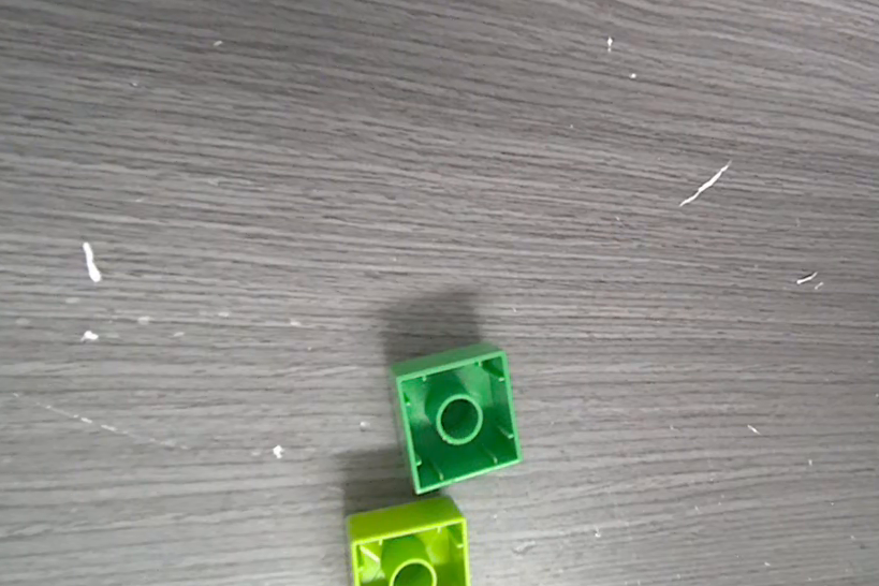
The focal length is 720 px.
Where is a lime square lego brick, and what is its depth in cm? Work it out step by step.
Pixel: (412, 572)
Edge pixels: (355, 582), (468, 569)
Size in the image = √((468 - 355)² + (582 - 569)²) = 114 px
Actual size ≈ 3.2 cm
Distance from the camera = focal length · actual size / size in the image = 720 · 3.2 / 114 = 20.2 cm
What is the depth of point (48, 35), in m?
0.181
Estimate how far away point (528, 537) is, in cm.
23.6
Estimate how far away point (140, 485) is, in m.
0.194
